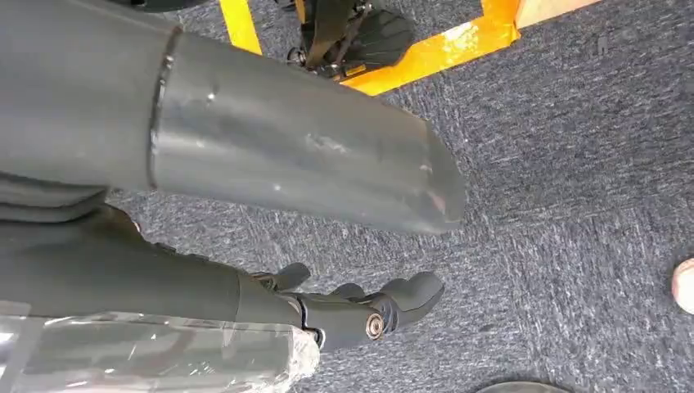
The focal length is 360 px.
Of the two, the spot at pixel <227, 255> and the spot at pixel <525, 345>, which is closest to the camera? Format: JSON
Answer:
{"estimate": "spot at pixel <525, 345>"}
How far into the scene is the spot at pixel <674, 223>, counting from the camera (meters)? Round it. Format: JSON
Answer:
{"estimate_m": 0.53}
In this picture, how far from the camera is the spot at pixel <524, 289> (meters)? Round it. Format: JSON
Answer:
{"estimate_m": 0.61}
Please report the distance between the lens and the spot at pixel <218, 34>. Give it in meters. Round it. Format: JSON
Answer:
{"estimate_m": 0.73}
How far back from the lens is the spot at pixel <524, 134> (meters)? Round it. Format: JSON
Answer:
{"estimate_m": 0.58}
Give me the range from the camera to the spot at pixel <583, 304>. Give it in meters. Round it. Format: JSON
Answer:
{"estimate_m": 0.59}
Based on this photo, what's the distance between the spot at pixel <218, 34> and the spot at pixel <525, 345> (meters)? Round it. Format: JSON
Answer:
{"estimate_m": 0.84}
